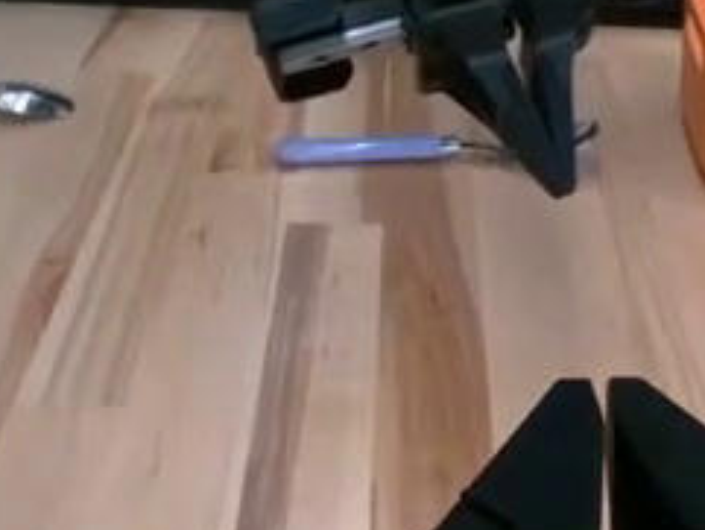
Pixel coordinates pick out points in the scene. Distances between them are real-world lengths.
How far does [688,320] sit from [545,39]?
0.138m

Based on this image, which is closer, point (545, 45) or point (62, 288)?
point (545, 45)

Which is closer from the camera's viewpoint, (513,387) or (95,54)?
(513,387)

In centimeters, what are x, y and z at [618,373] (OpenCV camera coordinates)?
(10.7, 4.4, 37.1)

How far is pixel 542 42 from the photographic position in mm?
343

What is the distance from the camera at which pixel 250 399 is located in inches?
14.49

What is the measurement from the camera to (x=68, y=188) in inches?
18.66

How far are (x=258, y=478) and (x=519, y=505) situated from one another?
278 mm

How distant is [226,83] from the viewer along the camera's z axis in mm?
553

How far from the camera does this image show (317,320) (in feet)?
1.310

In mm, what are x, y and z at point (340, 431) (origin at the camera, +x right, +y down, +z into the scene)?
(-3, 61, 355)

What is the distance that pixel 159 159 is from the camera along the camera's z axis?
0.493 m

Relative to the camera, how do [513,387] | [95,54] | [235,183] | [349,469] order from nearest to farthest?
[349,469], [513,387], [235,183], [95,54]

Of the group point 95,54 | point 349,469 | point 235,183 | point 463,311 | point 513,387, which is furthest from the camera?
point 95,54

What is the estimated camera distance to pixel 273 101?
1.757 ft

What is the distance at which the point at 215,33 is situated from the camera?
0.597 meters

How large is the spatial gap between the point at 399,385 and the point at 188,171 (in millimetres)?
177

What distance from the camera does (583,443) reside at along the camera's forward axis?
83 mm

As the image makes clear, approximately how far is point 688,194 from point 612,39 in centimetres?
17.0

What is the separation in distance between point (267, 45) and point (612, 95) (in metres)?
0.265

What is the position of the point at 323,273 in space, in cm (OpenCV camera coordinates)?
(-1.1, 0.4, 42.2)

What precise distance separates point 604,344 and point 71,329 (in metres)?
0.214

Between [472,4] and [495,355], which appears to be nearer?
[472,4]
